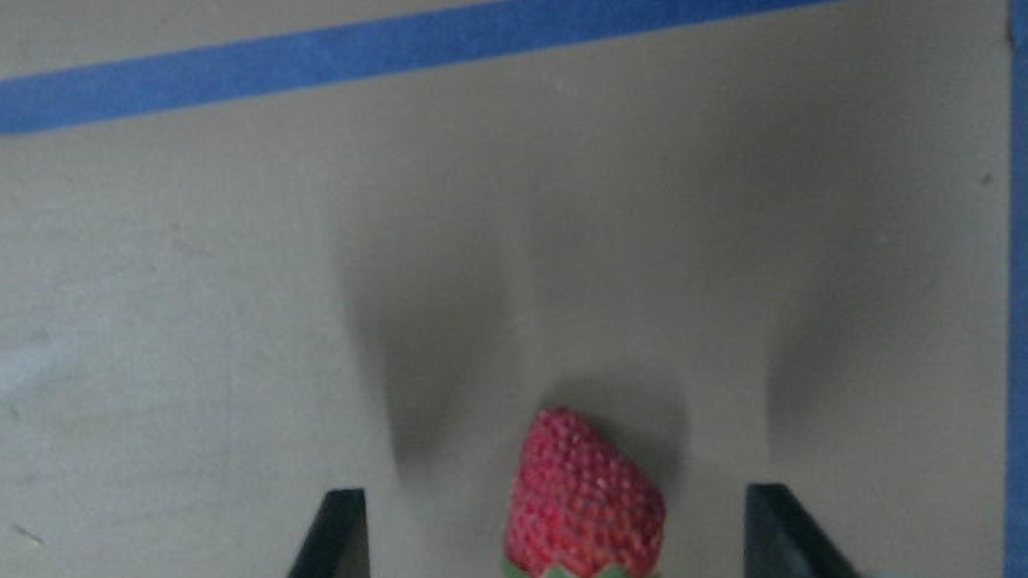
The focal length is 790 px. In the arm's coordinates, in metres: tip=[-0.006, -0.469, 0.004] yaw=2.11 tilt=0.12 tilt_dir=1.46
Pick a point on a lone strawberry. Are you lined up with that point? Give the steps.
Lone strawberry: pixel (587, 512)
Where the gripper would land: (553, 519)
Gap right in the picture ≈ 0.004 m
Gap up in the picture ≈ 0.009 m
Picture right, in the arm's axes = (cos(yaw), sin(yaw)) = (cos(2.11), sin(2.11)) = (-0.513, 0.858)
Picture up, in the arm's axes = (-sin(yaw), cos(yaw)) = (-0.858, -0.513)
Move = gap right × picture right + gap up × picture up = 0.004 × (-0.513, 0.858) + 0.009 × (-0.858, -0.513) = (-0.010, -0.001) m
New position = tip + move = (-0.006, -0.469) + (-0.010, -0.001) = (-0.016, -0.470) m
Length of the move = √((-0.010)² + (-0.001)²) = 0.010 m
Lined up (within 0.02 m)? 0.010 < 0.02, so yes
